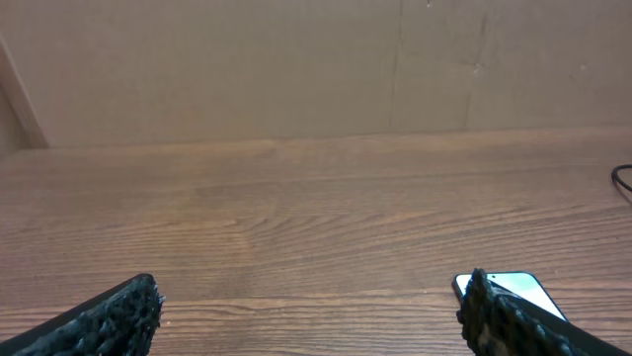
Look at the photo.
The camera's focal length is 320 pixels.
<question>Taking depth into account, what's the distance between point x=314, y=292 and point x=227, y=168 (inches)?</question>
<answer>It comes to 11.5in.</answer>
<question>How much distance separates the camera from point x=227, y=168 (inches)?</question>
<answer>Close to 20.6in.</answer>
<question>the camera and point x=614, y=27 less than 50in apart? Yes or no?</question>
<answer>Yes</answer>
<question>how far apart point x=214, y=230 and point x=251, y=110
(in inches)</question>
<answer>Around 11.0in, point to point.</answer>
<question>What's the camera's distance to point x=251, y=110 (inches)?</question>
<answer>The camera is 23.3in from point x=251, y=110.</answer>
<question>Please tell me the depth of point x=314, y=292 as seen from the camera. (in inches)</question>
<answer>About 11.9in.</answer>
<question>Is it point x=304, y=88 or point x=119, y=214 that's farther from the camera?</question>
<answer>That would be point x=304, y=88.</answer>
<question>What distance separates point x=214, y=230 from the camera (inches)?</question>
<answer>15.3in, roughly.</answer>
